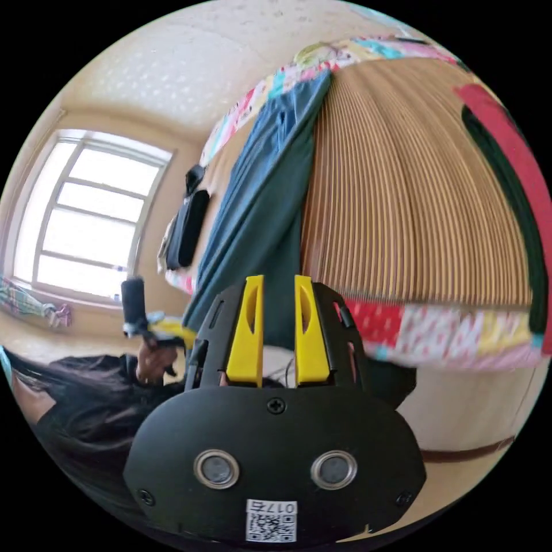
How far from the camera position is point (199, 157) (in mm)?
1435

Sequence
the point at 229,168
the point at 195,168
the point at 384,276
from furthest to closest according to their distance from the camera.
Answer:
the point at 195,168
the point at 229,168
the point at 384,276

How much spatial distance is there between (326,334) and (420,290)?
16.8cm

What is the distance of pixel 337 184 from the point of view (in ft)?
0.756

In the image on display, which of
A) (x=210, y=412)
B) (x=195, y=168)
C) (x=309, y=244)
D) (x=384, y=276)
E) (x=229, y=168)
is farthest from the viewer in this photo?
(x=195, y=168)

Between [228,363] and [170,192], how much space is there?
195.7cm

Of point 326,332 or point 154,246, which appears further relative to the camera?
point 154,246

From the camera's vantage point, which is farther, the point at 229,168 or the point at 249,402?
the point at 229,168

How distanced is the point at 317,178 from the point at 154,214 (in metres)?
1.751

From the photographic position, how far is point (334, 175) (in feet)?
0.775

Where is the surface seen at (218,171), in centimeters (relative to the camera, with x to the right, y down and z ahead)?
(-28.1, -54.9, 65.9)

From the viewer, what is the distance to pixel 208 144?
1.088 m

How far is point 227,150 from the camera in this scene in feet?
2.127

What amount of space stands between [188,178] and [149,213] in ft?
2.343

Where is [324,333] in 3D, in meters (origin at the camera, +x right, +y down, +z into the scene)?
(0.024, 0.025, 0.076)

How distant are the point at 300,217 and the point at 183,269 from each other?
0.660m

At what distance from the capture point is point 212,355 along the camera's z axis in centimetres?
6.6

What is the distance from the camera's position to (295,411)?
43 millimetres

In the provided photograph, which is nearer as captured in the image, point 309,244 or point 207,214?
point 309,244

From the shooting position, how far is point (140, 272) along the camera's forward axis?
1.293 metres

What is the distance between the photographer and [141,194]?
1.280 m

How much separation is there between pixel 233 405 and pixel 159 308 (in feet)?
6.176

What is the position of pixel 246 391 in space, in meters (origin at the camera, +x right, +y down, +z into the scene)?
(-0.010, 0.037, 0.049)
